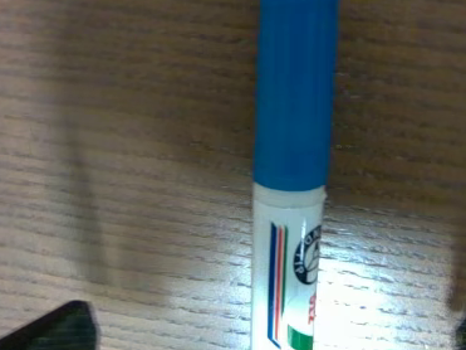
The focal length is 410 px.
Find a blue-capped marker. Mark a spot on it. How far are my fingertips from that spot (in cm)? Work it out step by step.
Where the fingertips would meet: pixel (269, 325), depth ≈ 9.5 cm
Blue-capped marker: pixel (299, 3), depth ≈ 6.9 cm
Forward = object depth - fingertip depth = 6.9 - 9.5 = -2.6 cm
Right of the fingertips ≈ 0.5 cm
Down from the fingertips ≈ -6.4 cm
Total distance = sqrt(forward^2 + right^2 + down^2) = sqrt((-2.6)^2 + 0.5^2 + (-6.4)^2) = 6.9 cm
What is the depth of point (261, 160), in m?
0.078
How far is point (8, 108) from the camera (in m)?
0.091
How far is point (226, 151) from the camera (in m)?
0.091
